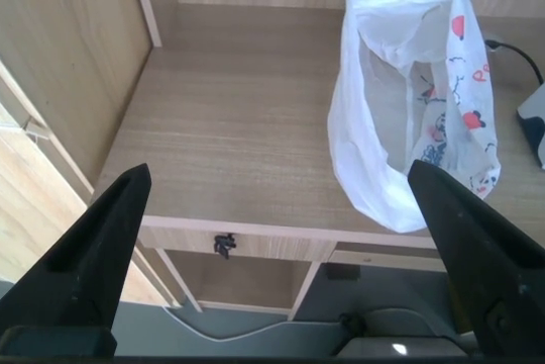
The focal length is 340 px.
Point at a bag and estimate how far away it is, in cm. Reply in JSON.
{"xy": [412, 107], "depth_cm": 47.8}
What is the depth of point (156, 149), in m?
0.445
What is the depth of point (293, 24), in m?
0.602
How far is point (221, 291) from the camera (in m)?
0.908
